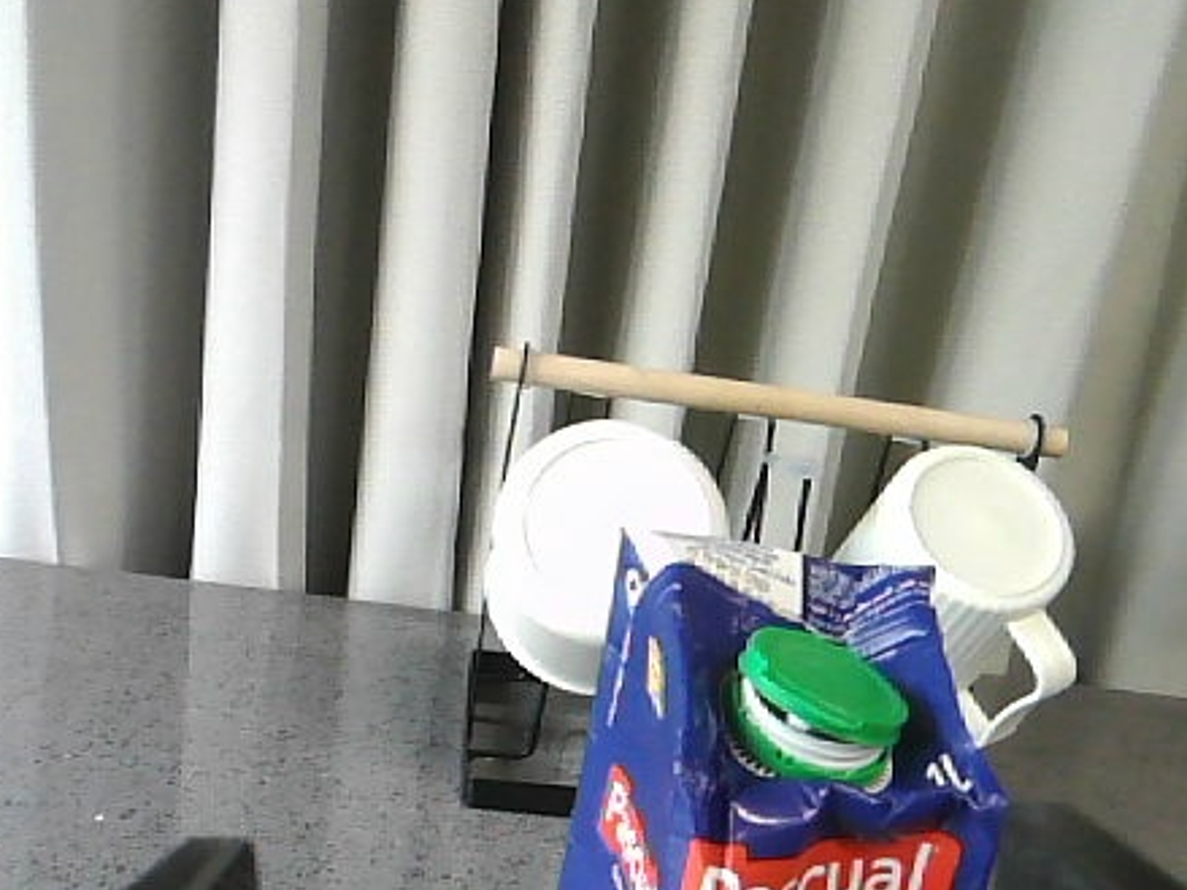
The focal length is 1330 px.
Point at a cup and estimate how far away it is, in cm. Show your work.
Pixel: (961, 512)
Edges: (901, 470), (1068, 686)
Span in pixels = √((1068 − 901)² + (686 − 470)²) = 273 px
True span ≈ 10.0 cm
Distance = focal length × true span ÷ span in pixels = 1330 × 10.0 ÷ 273 = 48.7 cm
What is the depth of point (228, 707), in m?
0.581
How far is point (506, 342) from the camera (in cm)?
66.9
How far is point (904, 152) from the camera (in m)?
0.650
